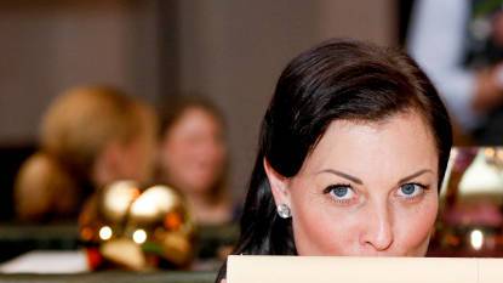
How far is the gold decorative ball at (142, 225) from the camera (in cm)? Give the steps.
Edges: (78, 225), (193, 226)
Real size ≈ 17.4 cm
Size in the image = √((193 − 78)² + (226 − 225)²) = 115 px
Focal length ≈ 1630 px
Distance = focal length × real size ÷ size in the image = 1630 × 17.4 ÷ 115 = 246.6 cm
